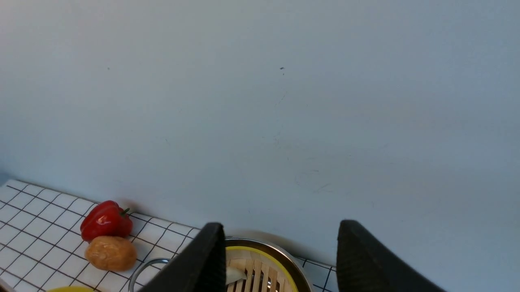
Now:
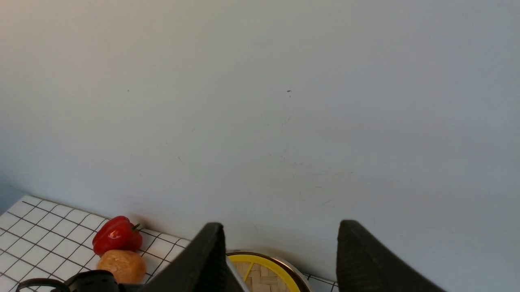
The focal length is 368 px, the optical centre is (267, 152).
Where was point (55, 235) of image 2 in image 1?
[41, 220]
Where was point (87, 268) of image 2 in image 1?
[76, 255]
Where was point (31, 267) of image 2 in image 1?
[17, 255]
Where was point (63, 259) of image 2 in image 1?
[51, 246]
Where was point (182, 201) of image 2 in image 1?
[172, 185]
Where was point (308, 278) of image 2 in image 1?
[304, 263]
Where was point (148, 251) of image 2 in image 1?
[139, 236]
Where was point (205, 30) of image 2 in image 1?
[188, 0]
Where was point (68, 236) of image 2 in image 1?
[55, 221]
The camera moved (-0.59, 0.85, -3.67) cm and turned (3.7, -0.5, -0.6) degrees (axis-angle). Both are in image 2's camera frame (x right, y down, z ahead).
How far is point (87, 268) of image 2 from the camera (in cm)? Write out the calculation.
In image 1: (76, 255)
Lens distortion: small
Without the rotation = (76, 255) rotated by (-3.7, 0.5, 0.6) degrees = (75, 279)
Shift in x = 75 - 87 = -12 px
Pixels from centre = 75 - 267 = -192 px
Depth = (focal length * move right - pixels from centre * move ahead) / shift = (368 * (-0.59) - (-192) * (-3.67)) / (-12) = (-217.12 - 704.64) / (-12) = -921.76 / (-12) = 76.8 cm
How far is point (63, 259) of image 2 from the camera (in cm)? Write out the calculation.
In image 1: (51, 246)
Lens distortion: small
Without the rotation = (51, 246) rotated by (-3.7, 0.5, 0.6) degrees = (50, 269)
Shift in x = 50 - 63 = -13 px
Pixels from centre = 50 - 267 = -217 px
Depth = (focal length * move right - pixels from centre * move ahead) / shift = (368 * (-0.59) - (-217) * (-3.67)) / (-13) = (-217.12 - 796.39) / (-13) = -1013.51 / (-13) = 78.0 cm
